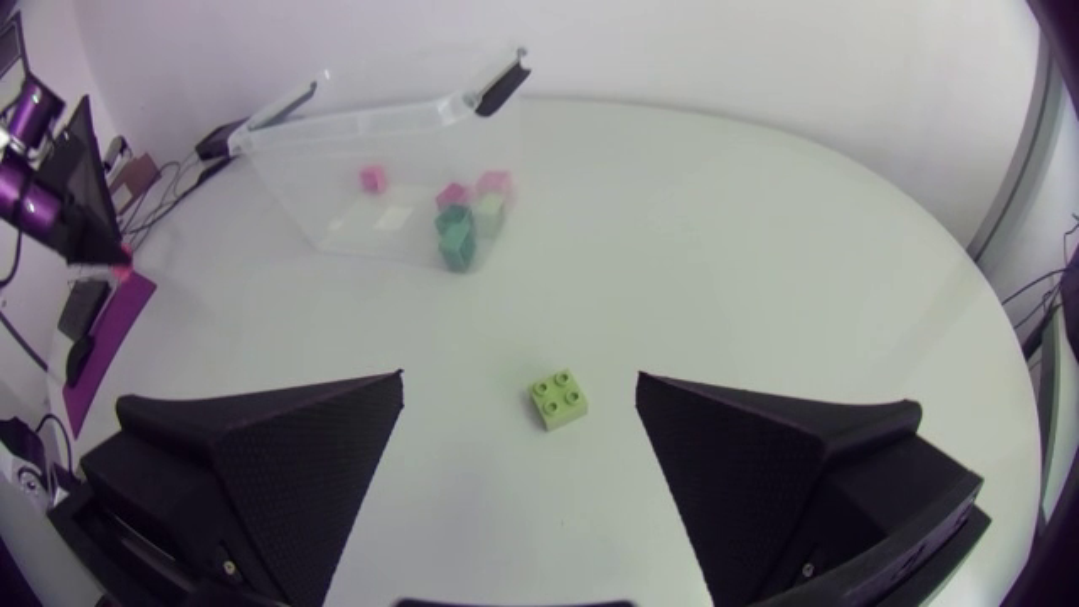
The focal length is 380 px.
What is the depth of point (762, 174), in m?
0.42
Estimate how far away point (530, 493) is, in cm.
22.8
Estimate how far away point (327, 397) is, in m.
0.07
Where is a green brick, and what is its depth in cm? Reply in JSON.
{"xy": [560, 402], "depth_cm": 25.1}
